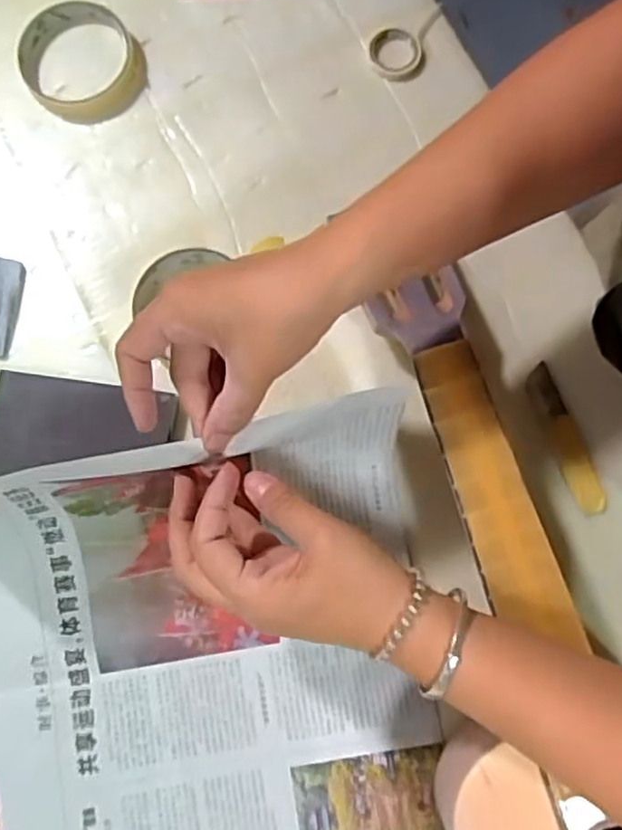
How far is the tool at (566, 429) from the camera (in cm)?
45.5
